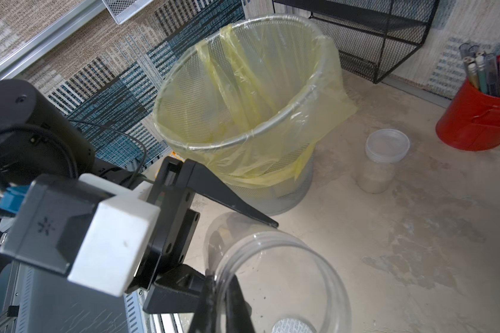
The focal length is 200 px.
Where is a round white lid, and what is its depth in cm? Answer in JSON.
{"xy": [387, 145], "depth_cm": 31.9}
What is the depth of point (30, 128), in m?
0.11
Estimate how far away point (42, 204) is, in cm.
7.4
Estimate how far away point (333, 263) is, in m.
0.37
